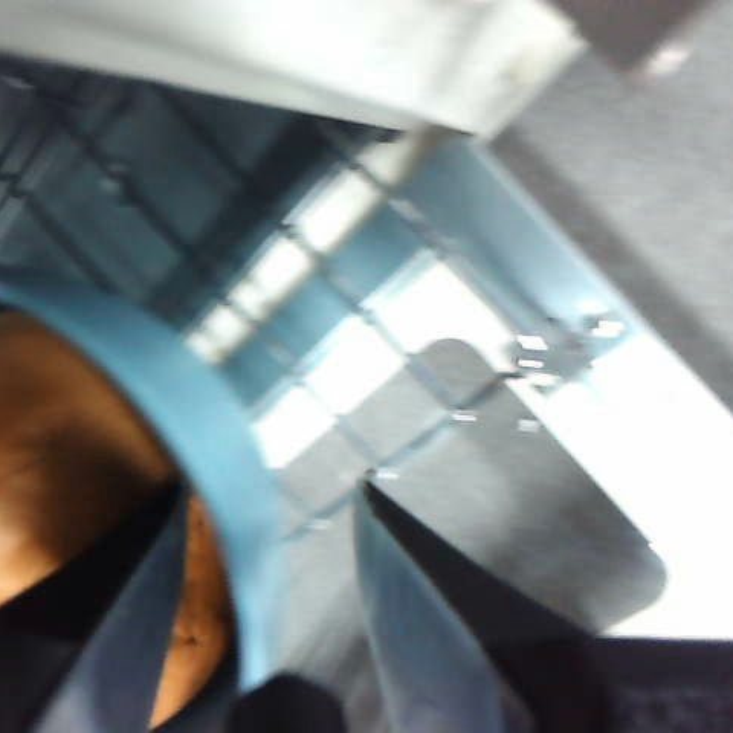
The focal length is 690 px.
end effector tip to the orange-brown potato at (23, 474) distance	4.7 centimeters
